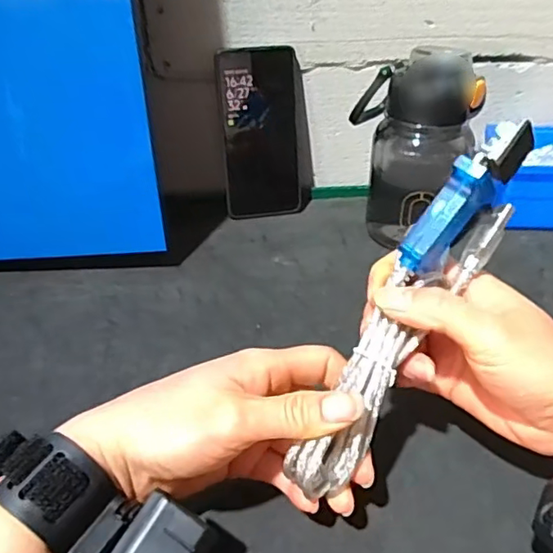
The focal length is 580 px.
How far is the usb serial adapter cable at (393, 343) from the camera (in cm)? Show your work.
Edge pixels: (529, 119), (298, 484)
Real size ~ 21.4 cm
Size in the image = sqrt((529 - 298)**2 + (484 - 119)**2) = 432 px
Distance = focal length * real size / size in the image = 580 * 21.4 / 432 = 28.7 cm
